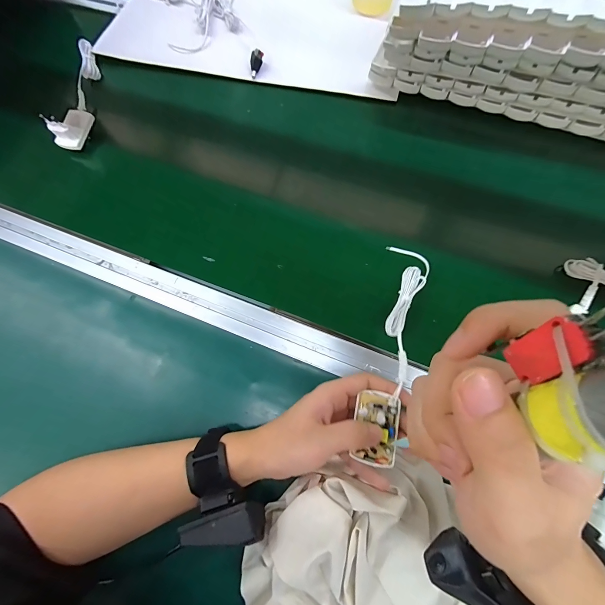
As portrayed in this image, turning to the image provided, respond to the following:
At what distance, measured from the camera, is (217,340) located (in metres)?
0.35

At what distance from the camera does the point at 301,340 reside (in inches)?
14.00

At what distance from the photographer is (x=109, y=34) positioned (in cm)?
53.3

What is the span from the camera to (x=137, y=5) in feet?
1.82

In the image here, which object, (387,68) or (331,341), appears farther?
(387,68)

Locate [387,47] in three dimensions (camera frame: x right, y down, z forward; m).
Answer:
(0.112, -0.335, 0.402)

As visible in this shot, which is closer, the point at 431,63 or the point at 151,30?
the point at 431,63

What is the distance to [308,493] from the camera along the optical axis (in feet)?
0.90

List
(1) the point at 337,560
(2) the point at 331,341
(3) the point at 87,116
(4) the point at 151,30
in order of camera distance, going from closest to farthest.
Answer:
(1) the point at 337,560 → (2) the point at 331,341 → (3) the point at 87,116 → (4) the point at 151,30

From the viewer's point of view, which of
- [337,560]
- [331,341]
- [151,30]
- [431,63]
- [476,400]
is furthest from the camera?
[151,30]

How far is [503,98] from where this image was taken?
409 millimetres

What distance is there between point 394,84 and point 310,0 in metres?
0.26

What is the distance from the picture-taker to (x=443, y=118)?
0.46m

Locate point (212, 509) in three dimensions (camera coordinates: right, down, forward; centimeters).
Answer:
(-7.6, 17.5, 25.8)

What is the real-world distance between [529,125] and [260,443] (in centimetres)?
53.3

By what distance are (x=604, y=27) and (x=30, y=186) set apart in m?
0.95

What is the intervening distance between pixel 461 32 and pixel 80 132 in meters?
0.53

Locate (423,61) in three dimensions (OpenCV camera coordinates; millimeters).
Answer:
(160, -318, 403)

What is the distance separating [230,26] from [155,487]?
68.0 centimetres

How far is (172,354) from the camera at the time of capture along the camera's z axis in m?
0.36

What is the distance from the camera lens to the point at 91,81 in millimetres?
516

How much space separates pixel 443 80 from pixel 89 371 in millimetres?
594

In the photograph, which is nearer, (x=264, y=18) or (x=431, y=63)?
(x=431, y=63)
